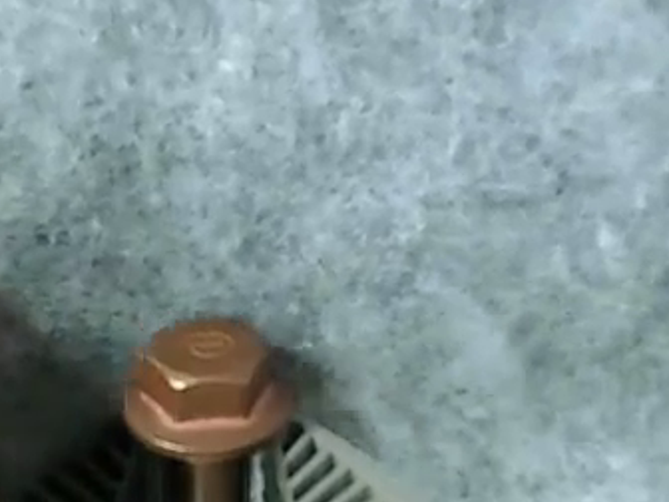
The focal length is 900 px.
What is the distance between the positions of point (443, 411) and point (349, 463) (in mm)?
25

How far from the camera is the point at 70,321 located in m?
0.122

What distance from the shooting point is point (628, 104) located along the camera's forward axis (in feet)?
0.374

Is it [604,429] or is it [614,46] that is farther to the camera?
[604,429]

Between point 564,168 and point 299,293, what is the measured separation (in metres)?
0.037

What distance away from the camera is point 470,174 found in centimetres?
11.6

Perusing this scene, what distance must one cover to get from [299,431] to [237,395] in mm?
14

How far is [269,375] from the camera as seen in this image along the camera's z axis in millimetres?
113

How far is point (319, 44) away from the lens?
4.29 inches

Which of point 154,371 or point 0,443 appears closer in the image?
point 154,371

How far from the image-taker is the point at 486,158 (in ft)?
0.380

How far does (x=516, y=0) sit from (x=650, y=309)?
0.045 meters

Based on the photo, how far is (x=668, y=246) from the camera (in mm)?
122

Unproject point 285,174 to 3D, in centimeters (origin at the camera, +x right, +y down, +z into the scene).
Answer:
(-0.6, -1.0, 11.5)

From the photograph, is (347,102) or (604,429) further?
(604,429)

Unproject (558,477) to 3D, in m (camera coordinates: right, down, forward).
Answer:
(0.033, 0.033, 0.135)

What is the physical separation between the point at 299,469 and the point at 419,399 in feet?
0.079

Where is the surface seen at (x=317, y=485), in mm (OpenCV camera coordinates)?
(-2, 28, 107)

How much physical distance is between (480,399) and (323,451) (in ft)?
0.094

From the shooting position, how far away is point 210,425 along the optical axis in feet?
0.357

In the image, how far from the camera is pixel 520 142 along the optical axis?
0.115m
